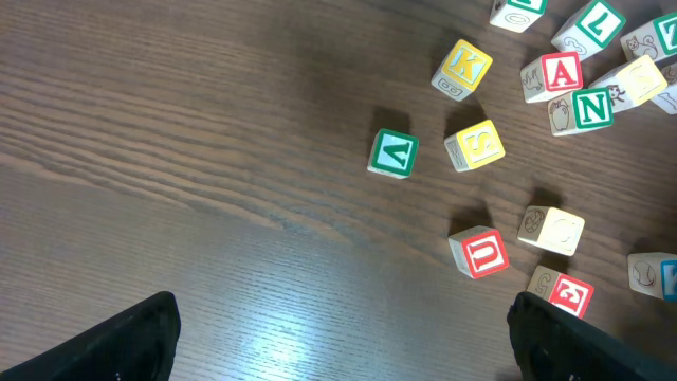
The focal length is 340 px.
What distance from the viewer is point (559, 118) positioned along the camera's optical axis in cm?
27.9

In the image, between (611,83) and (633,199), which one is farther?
(633,199)

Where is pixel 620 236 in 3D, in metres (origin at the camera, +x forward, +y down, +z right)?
(0.290, 0.038, 0.238)

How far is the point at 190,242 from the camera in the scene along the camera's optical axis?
0.283 meters

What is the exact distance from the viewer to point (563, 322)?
7.6cm

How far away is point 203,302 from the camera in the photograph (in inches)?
11.10

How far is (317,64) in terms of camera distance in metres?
0.288

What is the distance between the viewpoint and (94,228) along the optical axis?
282mm

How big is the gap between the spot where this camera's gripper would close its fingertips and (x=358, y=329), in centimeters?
20.6

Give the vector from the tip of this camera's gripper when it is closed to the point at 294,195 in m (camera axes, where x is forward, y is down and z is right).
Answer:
(0.190, -0.031, -0.038)

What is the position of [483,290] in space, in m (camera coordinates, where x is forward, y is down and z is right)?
(0.286, 0.083, 0.119)

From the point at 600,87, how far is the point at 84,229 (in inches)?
17.29

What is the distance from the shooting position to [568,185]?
0.950ft

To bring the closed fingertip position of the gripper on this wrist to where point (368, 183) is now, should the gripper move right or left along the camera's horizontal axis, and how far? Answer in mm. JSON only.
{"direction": "right", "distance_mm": 24}

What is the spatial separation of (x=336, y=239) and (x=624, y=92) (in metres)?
0.254

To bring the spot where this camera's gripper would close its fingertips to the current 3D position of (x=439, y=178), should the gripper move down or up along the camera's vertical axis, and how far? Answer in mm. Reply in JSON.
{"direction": "up", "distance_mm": 45}

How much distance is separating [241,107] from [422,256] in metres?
0.195

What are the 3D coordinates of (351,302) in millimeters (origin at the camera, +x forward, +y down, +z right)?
(284, 91, 9)

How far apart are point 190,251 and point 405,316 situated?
0.610ft

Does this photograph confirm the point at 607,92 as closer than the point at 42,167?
Yes

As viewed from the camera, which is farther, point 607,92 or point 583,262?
point 583,262

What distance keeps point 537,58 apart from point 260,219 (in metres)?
0.271

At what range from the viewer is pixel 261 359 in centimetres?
28.2

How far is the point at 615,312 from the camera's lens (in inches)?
11.33

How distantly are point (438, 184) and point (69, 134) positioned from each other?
12.23 inches
